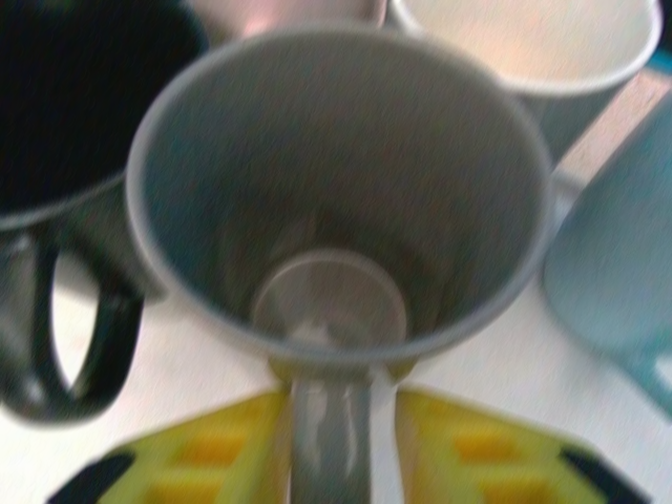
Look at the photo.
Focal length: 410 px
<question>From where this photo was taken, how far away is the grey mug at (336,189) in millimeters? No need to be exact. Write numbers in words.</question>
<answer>one hundred twenty-nine millimetres</answer>
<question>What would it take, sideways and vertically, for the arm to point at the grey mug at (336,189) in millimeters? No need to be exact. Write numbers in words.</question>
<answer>two millimetres left, thirty-four millimetres up</answer>
